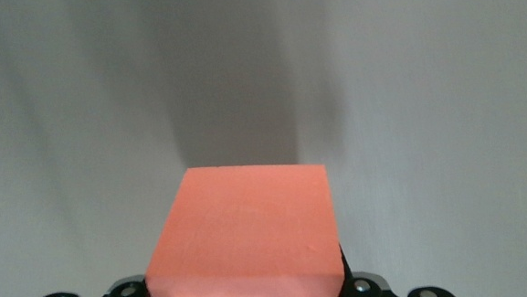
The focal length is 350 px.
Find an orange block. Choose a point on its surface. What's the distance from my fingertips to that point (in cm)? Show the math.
Where the fingertips would meet: at (254, 251), depth ≈ 16.4 cm
Orange block: at (246, 267), depth ≈ 11.2 cm
Ahead = object depth - fingertip depth = 11.2 - 16.4 = -5.2 cm
Right of the fingertips ≈ 0.1 cm
Down from the fingertips ≈ -1.4 cm
Distance = sqrt(ahead^2 + right^2 + down^2) = sqrt((-5.2)^2 + 0.1^2 + (-1.4)^2) = 5.4 cm
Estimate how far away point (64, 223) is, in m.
0.244
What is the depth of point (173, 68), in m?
0.213
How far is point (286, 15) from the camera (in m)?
0.204
